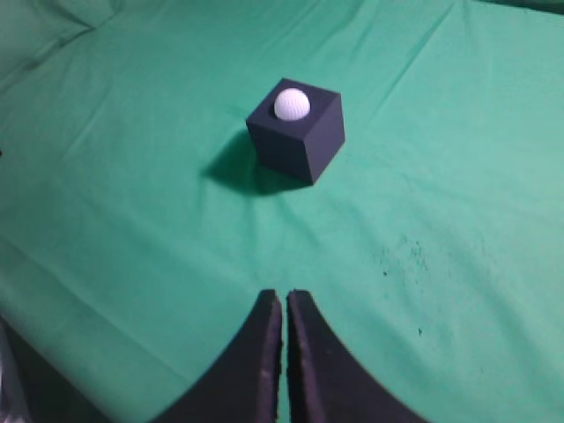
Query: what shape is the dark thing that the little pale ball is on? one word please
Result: cube
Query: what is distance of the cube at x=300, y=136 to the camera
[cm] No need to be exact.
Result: 45
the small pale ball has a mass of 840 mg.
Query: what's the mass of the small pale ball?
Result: the small pale ball has a mass of 840 mg.
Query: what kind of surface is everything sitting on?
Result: a wrinkled green cloth
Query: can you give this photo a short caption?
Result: pale ball on a dark cube
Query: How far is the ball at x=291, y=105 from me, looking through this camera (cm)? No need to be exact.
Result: 46
